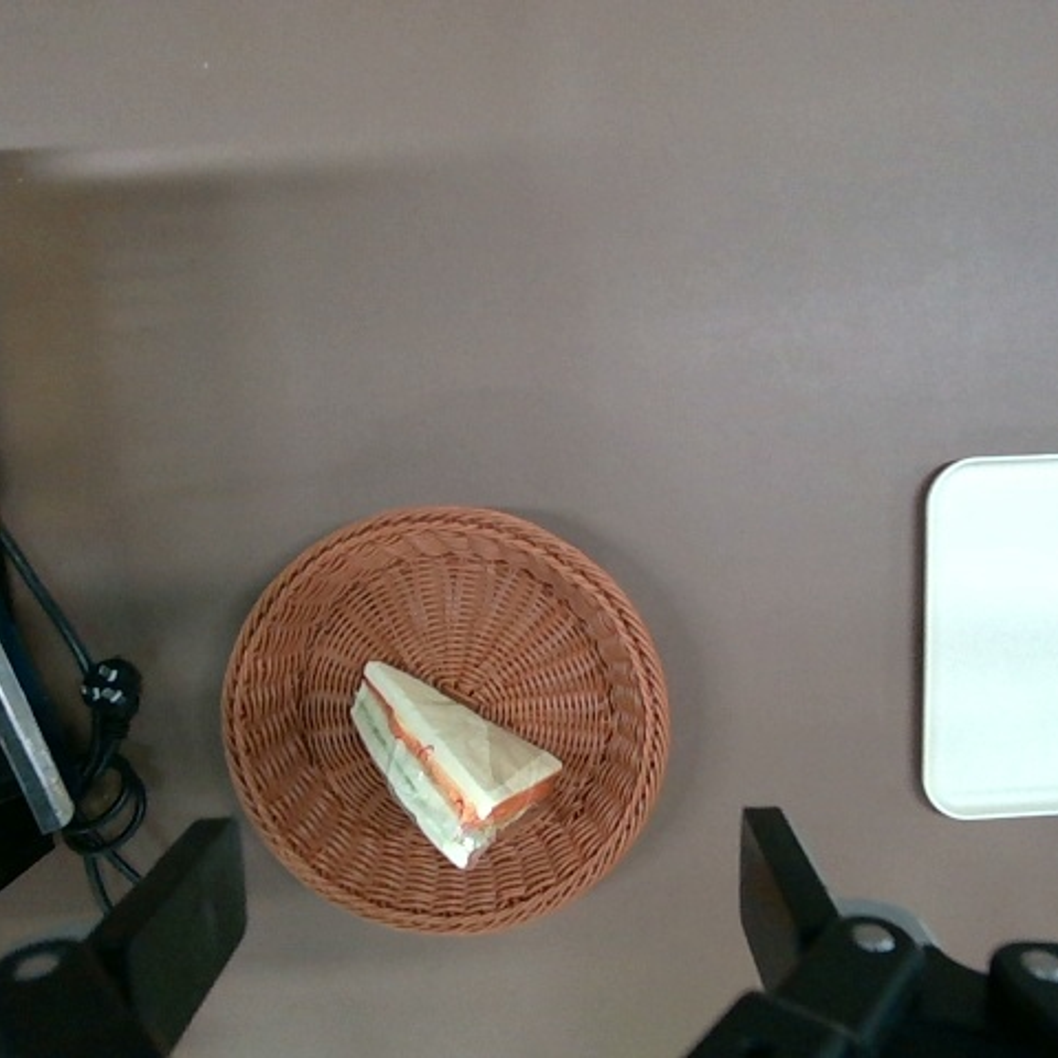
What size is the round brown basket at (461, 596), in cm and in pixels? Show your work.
Real size ~ 29.4 cm
Edge pixels: (223, 719), (666, 719)
Size in pixels = 666 - 223 = 443 px
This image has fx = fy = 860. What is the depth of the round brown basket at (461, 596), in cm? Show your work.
Depth = focal length * real size / size in pixels = 860 * 29.4 / 443 = 57.1 cm
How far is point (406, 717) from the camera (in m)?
0.551
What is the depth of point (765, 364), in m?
0.591
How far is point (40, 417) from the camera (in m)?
0.586
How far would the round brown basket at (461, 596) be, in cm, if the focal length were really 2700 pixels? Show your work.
Depth = focal length * real size / size in pixels = 2700 * 29.4 / 443 = 179.2 cm
